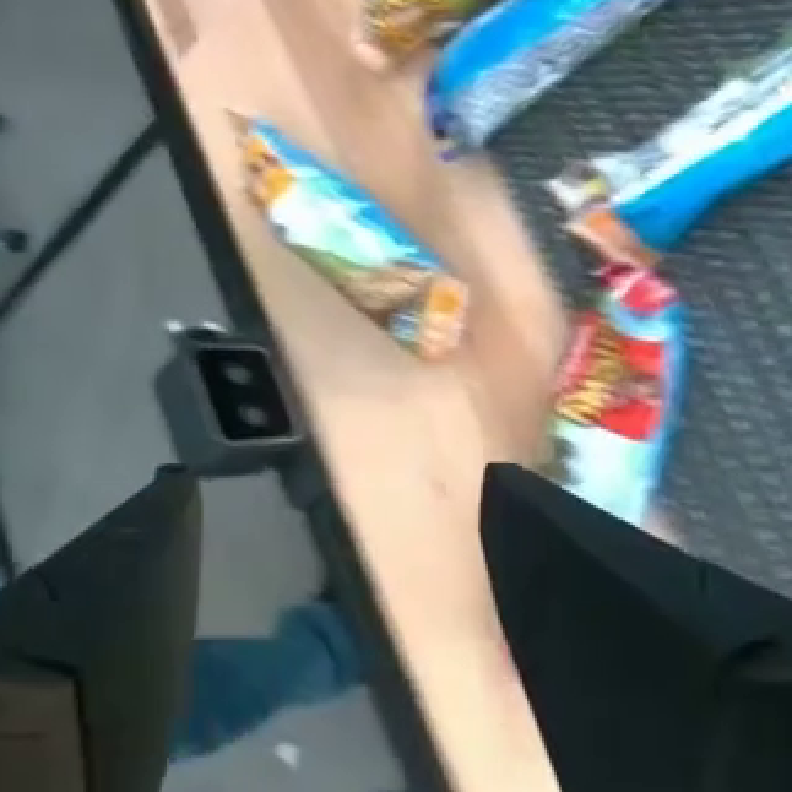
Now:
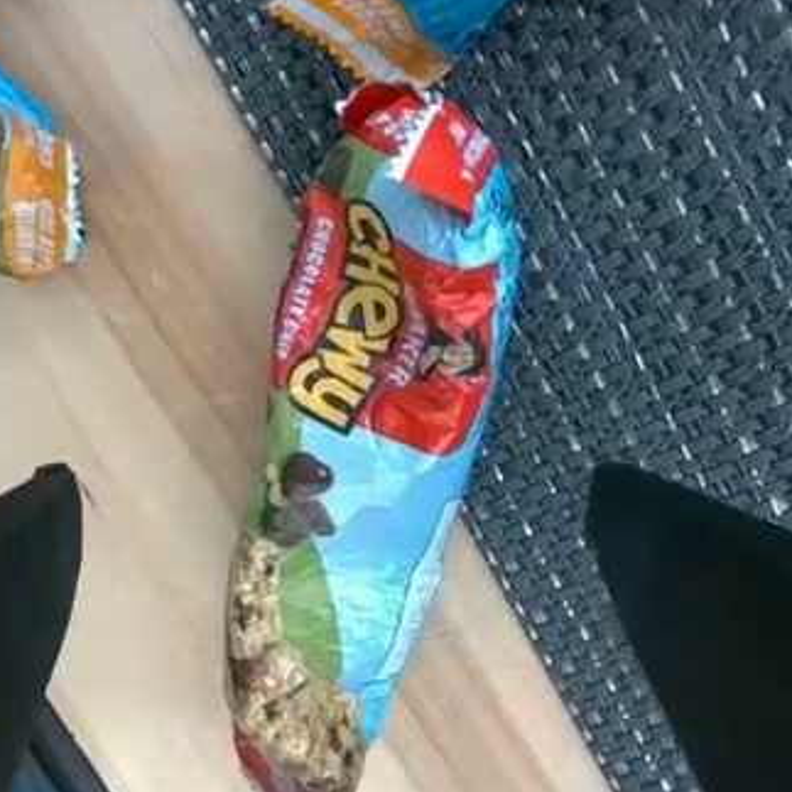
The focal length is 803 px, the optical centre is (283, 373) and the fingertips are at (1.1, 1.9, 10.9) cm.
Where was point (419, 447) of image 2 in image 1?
[626, 436]
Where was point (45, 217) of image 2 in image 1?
[445, 322]
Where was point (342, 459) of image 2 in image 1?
[585, 443]
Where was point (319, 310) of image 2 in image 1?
[580, 369]
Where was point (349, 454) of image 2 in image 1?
[589, 440]
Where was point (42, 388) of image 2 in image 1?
[421, 423]
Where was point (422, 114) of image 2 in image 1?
[635, 274]
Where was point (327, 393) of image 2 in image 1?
[579, 410]
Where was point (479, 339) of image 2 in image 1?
[658, 379]
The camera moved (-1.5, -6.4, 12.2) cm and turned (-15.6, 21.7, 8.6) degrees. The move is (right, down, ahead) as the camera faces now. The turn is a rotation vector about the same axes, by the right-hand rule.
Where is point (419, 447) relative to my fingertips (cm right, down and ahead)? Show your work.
Match in image 1: (626, 436)
Lens distortion: small
Corrected for the turn = (626, 436) rotated by (15.6, -21.7, -8.6) degrees = (295, 190)
Parallax in y = 190 - 447 = -257 px
Pixels from centre = 190 - 373 = -183 px
Depth = (focal length * move down - pixels from centre * move ahead) / parallax = (803 * (-6.4) - (-183) * 12.2) / (-257) = (-5139.2 - (-2232.6)) / (-257) = -2906.6 / (-257) = 11.3 cm
Right of the camera = (x - centre x) * depth / focal length = (419 - 283) * 11.3 / 803 = 1.9 cm
Down from the camera = (y - centre y) * depth / focal length = (447 - 373) * 11.3 / 803 = 1.0 cm
Offset = (right, down, depth) - fingertips = (1.9, 1.0, 11.3) - (1.1, 1.9, 10.9) = (0.8, -0.9, 0.4) cm
Would closing now pinch that exact spot? maybe
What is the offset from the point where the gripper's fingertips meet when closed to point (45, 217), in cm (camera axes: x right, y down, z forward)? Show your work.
Match in image 1: (445, 322)
Lens distortion: small
Corrected for the turn = (445, 322) rotated by (15.6, -21.7, -8.6) degrees = (109, 89)
Parallax in y = 89 - 217 = -128 px
Pixels from centre = 89 - 373 = -284 px
Depth = (focal length * move down - pixels from centre * move ahead) / parallax = (803 * (-6.4) - (-284) * 12.2) / (-128) = (-5139.2 - (-3464.8)) / (-128) = -1674.4 / (-128) = 13.1 cm
Right of the camera = (x - centre x) * depth / focal length = (45 - 283) * 13.1 / 803 = -3.9 cm
Down from the camera = (y - centre y) * depth / focal length = (217 - 373) * 13.1 / 803 = -2.5 cm
Offset = (right, down, depth) - fingertips = (-3.9, -2.5, 13.1) - (1.1, 1.9, 10.9) = (-5.0, -4.4, 2.2) cm
Would closing now pinch that exact spot? no
